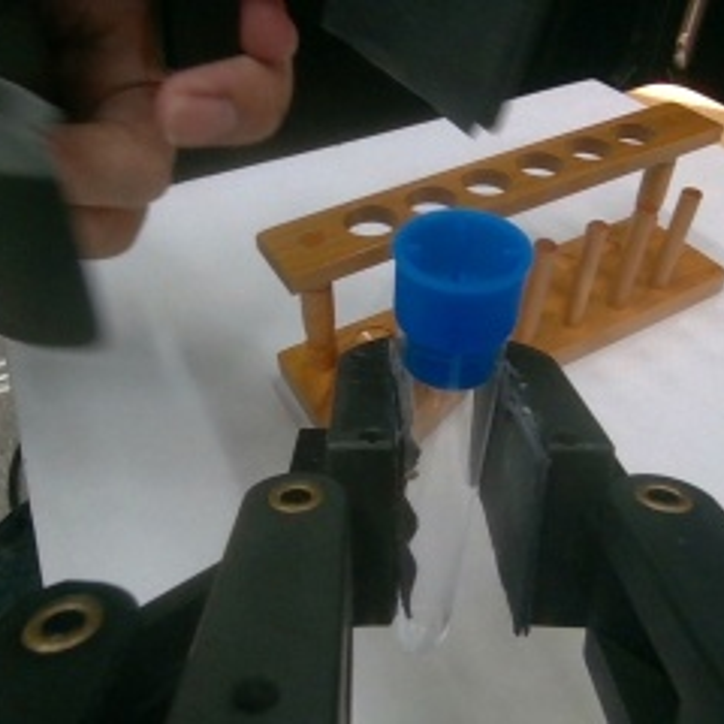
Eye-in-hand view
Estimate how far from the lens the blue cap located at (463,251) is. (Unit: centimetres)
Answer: The camera is 6.8 centimetres from the blue cap located at (463,251).
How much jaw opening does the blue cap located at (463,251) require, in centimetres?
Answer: 1.2 centimetres
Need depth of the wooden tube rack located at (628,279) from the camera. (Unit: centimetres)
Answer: About 32.2 centimetres.
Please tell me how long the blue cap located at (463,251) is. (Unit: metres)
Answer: I'd guess 0.019 metres.
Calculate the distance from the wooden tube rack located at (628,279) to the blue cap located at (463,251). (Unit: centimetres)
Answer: It's about 28.2 centimetres.
